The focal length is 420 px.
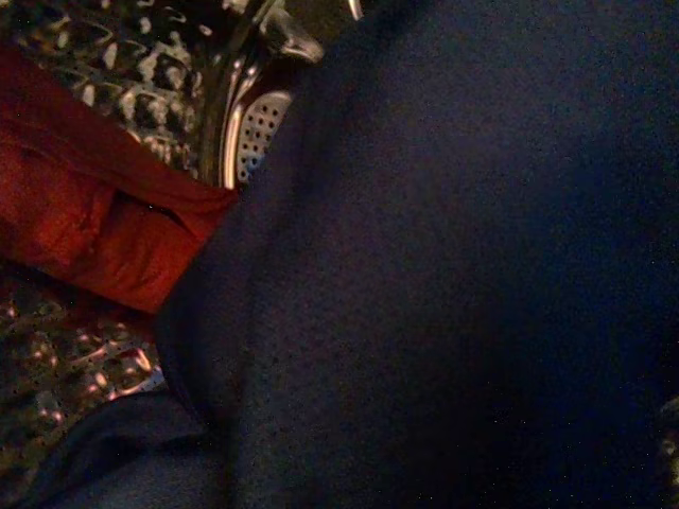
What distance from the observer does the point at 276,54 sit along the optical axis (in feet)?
1.179

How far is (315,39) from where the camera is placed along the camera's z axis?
0.360 meters

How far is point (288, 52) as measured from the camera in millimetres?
360

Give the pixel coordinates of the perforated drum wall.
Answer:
(255, 117)

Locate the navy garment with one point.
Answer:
[457, 276]

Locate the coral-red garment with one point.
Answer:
(97,234)
